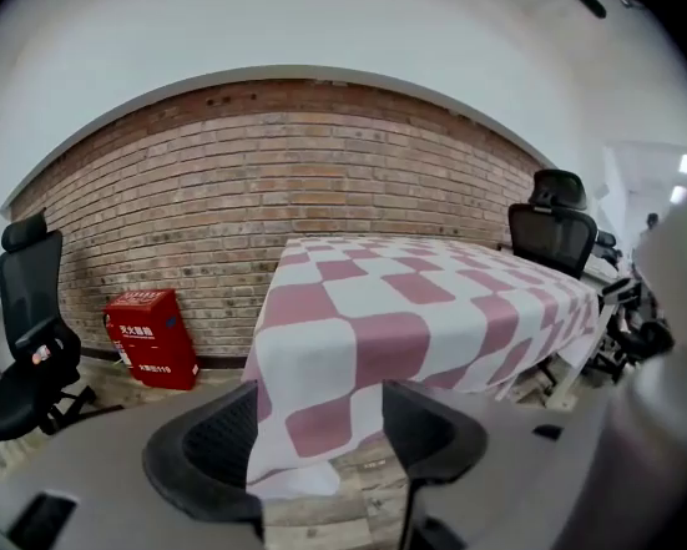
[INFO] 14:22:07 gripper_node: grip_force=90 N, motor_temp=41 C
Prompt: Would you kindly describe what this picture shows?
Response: It shows a wide-angle view past a gripper's dark fingers of a table with a pink and white checkered cloth, in front of a brick wall, with a red box on the floor and black office chairs on both sides.

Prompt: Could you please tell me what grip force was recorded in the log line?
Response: The recorded grip force was 90 N.

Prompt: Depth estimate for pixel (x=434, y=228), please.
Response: Somewhere near 37.6 in.

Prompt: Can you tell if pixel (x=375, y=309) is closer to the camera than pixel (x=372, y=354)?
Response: no

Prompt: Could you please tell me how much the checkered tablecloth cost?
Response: I'm sorry, but the price of the tablecloth can't be told from the photo.

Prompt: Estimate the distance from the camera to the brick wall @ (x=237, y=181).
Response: 26.8 in or so.

